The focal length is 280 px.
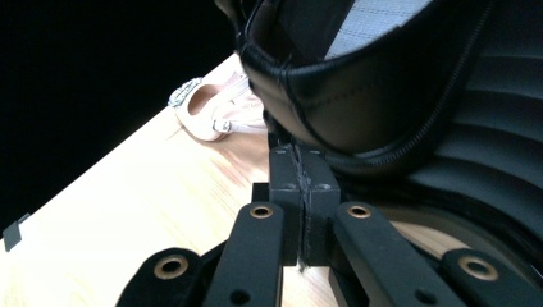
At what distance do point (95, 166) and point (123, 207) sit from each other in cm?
11.8

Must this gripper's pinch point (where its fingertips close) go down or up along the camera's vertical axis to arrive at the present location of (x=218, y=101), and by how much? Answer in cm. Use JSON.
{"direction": "up", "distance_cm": 8.1}

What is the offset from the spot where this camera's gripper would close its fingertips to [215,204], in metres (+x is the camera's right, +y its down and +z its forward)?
(-0.070, 0.050, 0.196)

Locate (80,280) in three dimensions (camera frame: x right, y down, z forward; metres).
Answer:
(-0.208, 0.139, 0.301)

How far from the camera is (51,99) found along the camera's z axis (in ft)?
2.336

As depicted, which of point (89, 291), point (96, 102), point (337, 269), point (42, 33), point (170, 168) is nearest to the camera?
point (337, 269)

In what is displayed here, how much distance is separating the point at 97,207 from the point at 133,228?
0.261 ft

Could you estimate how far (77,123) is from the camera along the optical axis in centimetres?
76.4

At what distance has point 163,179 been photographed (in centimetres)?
35.7

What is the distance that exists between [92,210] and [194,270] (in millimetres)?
383

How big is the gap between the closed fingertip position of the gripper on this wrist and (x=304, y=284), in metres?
0.157

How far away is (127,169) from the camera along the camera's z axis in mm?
393

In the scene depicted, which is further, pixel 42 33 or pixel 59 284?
pixel 42 33

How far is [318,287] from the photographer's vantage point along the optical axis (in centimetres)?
22.6

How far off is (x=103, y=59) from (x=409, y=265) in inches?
36.40

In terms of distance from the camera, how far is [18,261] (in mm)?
348

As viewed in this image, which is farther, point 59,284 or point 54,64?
point 54,64

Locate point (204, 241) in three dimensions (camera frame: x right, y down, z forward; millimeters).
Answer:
(-68, 90, 284)

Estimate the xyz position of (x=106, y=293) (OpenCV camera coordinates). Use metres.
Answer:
(-0.167, 0.143, 0.282)

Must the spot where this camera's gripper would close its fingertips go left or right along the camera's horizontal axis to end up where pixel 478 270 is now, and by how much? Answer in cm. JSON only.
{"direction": "right", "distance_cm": 3.2}

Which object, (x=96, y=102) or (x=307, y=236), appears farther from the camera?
(x=96, y=102)

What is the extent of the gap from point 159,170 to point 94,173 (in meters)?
0.123

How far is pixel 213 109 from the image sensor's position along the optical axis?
15.44 inches

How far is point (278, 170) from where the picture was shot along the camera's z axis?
9.0 centimetres

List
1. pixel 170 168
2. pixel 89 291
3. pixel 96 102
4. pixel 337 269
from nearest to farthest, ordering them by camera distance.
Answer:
pixel 337 269 < pixel 89 291 < pixel 170 168 < pixel 96 102

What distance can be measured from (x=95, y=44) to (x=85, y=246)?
646mm

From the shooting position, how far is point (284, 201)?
0.080 meters
